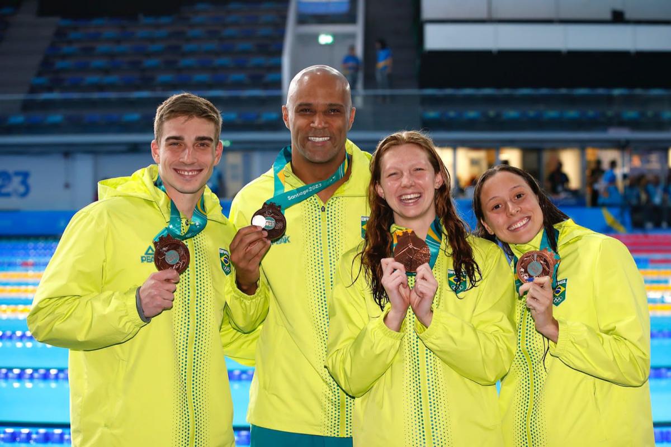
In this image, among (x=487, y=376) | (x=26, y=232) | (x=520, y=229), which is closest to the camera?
(x=487, y=376)

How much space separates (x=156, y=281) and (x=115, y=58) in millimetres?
23268

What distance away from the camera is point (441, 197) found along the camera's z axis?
2.33 m

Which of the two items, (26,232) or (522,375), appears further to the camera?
(26,232)

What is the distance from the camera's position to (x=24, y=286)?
906cm

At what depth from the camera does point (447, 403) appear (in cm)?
209

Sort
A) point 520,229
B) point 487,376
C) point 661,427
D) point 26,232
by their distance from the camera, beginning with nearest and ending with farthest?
1. point 487,376
2. point 520,229
3. point 661,427
4. point 26,232

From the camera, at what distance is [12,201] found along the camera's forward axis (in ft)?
58.5

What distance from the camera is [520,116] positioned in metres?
15.9

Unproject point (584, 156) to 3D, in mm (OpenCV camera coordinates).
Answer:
(6737, -1811, 17234)

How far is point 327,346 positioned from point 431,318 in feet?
1.40

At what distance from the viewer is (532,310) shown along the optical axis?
212cm

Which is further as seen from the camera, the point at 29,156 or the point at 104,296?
the point at 29,156

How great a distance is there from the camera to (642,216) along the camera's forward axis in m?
15.7

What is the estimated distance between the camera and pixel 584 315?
7.41 feet

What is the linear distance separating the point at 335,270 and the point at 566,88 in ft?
63.2

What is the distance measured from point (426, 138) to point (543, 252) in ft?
1.90

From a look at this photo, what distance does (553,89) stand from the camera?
784 inches

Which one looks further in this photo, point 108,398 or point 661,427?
point 661,427

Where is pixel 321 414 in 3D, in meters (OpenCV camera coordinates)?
(-0.06, 0.74, 2.46)

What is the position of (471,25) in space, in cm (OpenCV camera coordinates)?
(417, -607, 1947)

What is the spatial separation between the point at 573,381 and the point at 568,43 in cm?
1921

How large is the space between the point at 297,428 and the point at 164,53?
22.9 meters
